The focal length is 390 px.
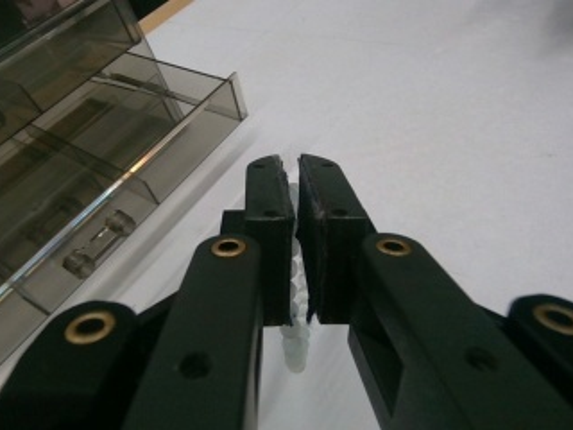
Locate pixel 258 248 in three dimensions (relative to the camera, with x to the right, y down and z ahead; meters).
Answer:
(-0.006, 0.007, 0.079)

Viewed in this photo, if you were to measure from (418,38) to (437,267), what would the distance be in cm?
29.0

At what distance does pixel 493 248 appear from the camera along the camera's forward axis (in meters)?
0.182

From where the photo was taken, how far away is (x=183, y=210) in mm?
238

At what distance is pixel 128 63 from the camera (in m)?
0.240

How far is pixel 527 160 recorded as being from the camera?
0.690ft

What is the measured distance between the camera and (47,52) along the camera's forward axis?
0.201 m

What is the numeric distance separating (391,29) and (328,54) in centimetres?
5.8

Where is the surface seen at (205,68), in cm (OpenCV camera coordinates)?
(-7.5, -13.3, 35.1)

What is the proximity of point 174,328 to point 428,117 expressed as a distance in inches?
9.11

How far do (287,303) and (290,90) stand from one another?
23.8cm

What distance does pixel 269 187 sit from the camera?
99 mm

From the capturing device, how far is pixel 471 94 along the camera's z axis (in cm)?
25.3

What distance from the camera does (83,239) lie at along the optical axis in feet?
0.551

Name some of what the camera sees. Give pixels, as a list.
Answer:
- pale bead string [296, 346]

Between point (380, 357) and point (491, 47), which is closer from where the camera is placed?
point (380, 357)

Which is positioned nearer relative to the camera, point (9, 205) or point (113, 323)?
point (113, 323)

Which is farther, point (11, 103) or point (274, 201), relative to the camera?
point (11, 103)
